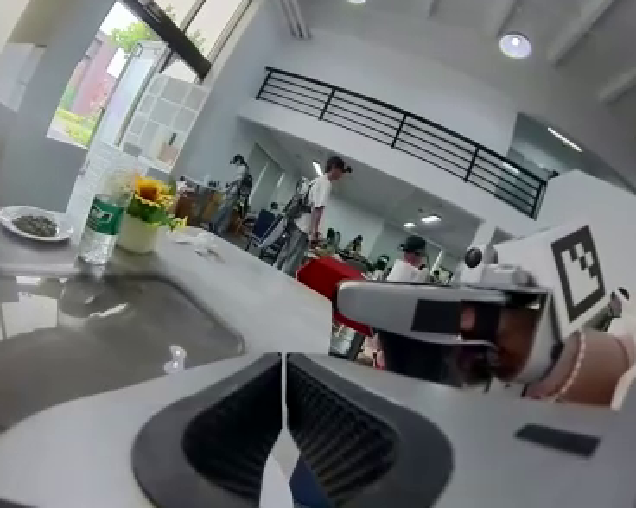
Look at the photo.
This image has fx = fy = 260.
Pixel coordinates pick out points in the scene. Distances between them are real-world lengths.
| the spot at pixel (163, 130) to the spot at pixel (151, 21) straight line | 5.7 feet |
| greater camera distance (the spot at pixel (451, 28), the spot at pixel (187, 349)) | the spot at pixel (451, 28) |
| the spot at pixel (322, 78) camera depth | 14.8 feet |
| depth order the spot at pixel (211, 158) vs the spot at pixel (163, 130) - farther | the spot at pixel (211, 158) |
| the spot at pixel (151, 21) distance from lens | 7.4 feet |
